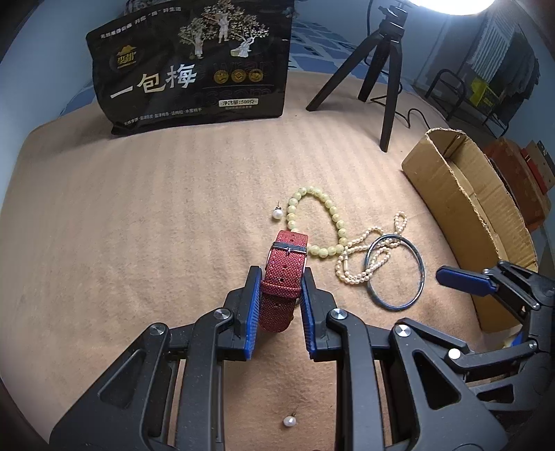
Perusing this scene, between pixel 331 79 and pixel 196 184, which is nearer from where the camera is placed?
pixel 196 184

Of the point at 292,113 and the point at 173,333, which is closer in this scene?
the point at 173,333

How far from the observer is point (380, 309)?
15.1 cm

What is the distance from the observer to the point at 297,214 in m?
0.185

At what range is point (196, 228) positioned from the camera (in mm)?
166

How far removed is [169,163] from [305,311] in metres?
0.191

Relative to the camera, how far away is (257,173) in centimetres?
20.1

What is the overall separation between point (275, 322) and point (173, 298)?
0.260 ft

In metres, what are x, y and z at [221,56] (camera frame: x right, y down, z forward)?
(-0.062, -0.177, 0.178)

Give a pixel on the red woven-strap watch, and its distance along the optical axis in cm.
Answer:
(281, 284), 10.3 cm

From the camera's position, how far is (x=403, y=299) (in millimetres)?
156

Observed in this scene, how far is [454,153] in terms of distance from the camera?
26.0cm

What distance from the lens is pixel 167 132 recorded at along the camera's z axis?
217 mm

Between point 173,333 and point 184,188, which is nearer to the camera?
point 173,333

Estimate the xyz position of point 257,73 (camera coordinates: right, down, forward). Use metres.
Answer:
(-0.023, -0.164, 0.201)

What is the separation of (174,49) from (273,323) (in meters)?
0.271

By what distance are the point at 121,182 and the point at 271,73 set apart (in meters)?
0.204

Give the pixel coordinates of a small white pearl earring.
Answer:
[289,421]

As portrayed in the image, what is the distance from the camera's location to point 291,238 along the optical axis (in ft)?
0.400
